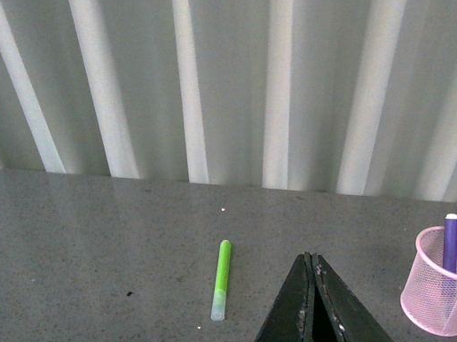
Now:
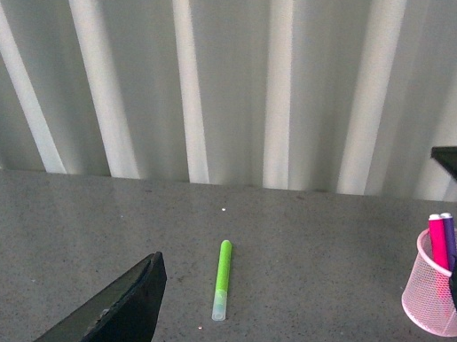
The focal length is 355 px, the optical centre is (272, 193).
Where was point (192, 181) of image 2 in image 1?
[191, 181]
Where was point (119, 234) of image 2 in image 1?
[118, 234]
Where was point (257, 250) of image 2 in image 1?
[257, 250]
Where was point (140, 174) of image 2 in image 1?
[140, 174]
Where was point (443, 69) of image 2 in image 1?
[442, 70]
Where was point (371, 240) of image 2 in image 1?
[370, 240]
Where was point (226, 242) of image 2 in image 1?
[226, 242]
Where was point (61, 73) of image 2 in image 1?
[61, 72]
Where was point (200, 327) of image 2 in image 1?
[199, 327]
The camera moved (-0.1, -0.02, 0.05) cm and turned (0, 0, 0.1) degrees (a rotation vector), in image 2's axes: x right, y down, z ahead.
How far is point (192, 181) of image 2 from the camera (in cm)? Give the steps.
In image 1: (191, 181)
Lens distortion: small
Corrected for the turn = (191, 181) rotated by (0, 0, -0.1) degrees = (191, 181)
Shift in x = 191 − 192 = -1 px, too small to triangulate
Depth ≈ 69.7 cm
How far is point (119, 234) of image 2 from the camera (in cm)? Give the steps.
In image 1: (118, 234)
Lens distortion: small
Corrected for the turn = (118, 234) rotated by (0, 0, -0.1) degrees = (118, 234)
Shift in x = 118 − 119 = -1 px, too small to triangulate
Depth ≈ 54.4 cm
